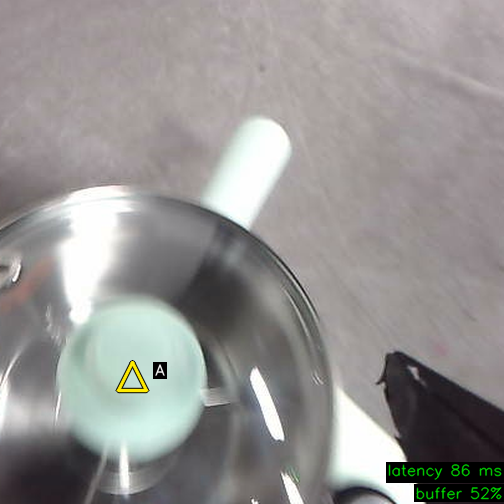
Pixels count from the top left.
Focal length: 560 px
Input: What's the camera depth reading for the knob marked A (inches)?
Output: 6.6 inches.
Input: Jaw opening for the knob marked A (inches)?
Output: 1.9 inches.
